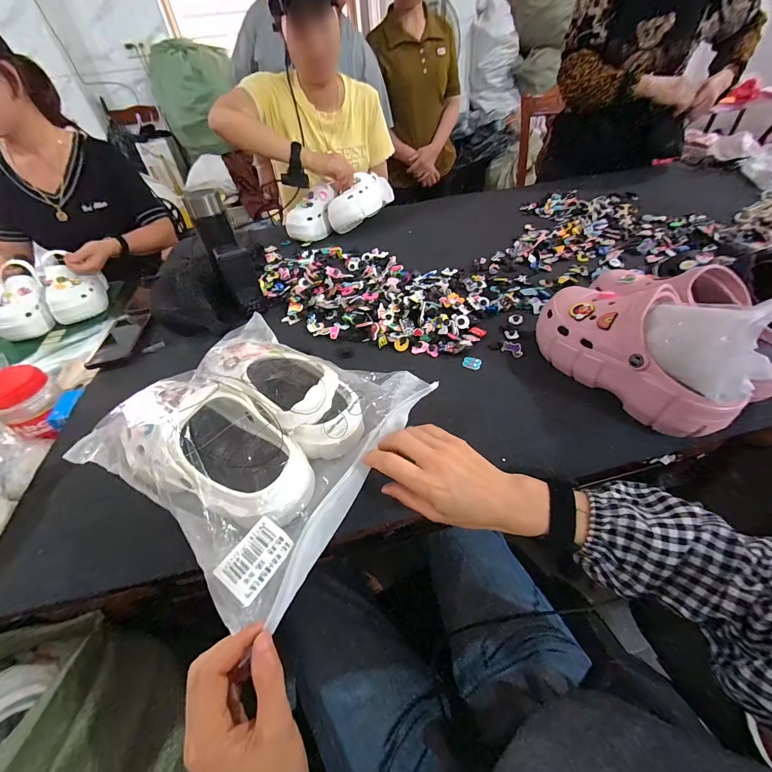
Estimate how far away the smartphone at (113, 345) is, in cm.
61.4
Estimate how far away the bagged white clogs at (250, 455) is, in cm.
38.8
